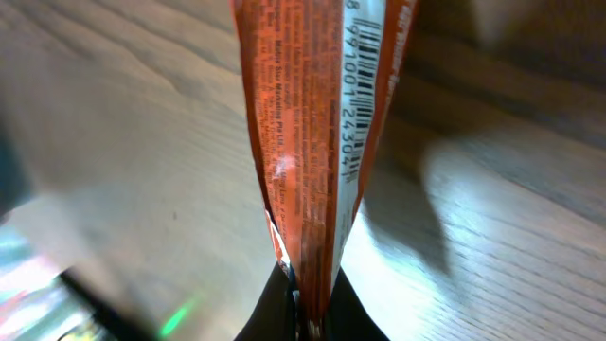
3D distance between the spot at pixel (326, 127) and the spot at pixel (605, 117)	7 centimetres.
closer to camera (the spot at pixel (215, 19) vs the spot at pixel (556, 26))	The spot at pixel (556, 26).
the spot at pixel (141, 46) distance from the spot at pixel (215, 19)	5 centimetres.
